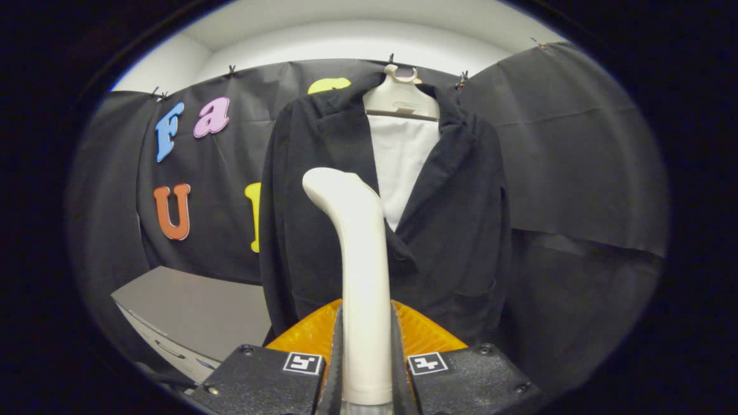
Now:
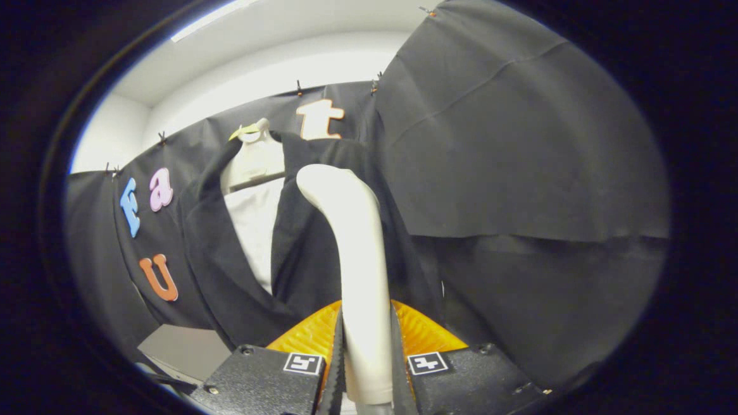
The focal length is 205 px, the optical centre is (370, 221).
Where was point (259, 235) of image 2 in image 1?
[401, 164]
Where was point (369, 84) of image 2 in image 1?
[456, 78]
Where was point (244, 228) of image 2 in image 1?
[384, 152]
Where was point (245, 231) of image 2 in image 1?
[384, 156]
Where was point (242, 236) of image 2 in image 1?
[379, 160]
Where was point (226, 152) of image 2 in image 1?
[371, 80]
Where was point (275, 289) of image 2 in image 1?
[403, 227]
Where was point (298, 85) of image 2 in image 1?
[391, 58]
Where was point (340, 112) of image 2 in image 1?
hidden
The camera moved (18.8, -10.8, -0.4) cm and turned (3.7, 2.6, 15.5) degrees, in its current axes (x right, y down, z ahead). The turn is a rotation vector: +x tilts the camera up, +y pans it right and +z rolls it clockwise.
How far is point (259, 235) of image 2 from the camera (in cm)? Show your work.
In image 1: (401, 164)
Lens distortion: too large to triangulate
Estimated depth ≈ 29.3 cm
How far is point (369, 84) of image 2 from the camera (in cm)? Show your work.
In image 1: (456, 78)
Lens distortion: too large to triangulate
Estimated depth ≈ 83.2 cm
